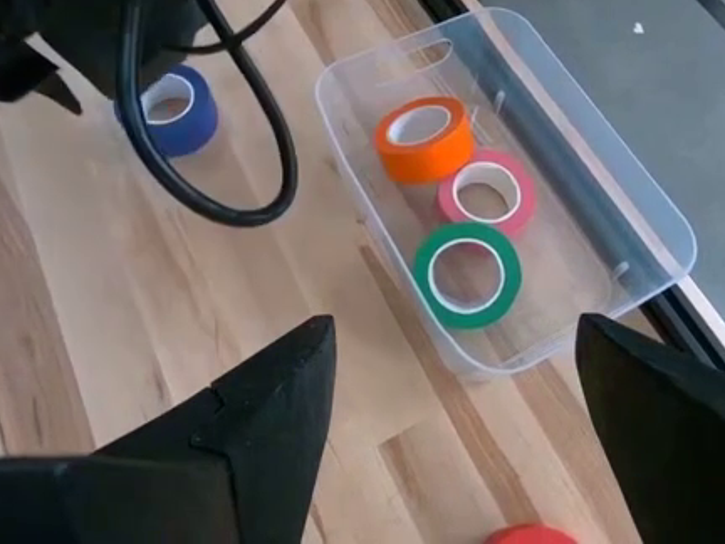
Width across the green roll near (460, 316), please. Give it in millimetres. A rough figure will do. Number only.

57

Which is further off, the blue roll near (180, 133) or the green roll near (460, 316)?

blue roll

Can you measure the green roll near (460, 316) to the blue roll near (180, 133), in millimetres? A rough figure will do. Number only.

218

what depth is the pink roll near (494, 168) at
Give it in millimetres. A rough figure will do. Number only.

347

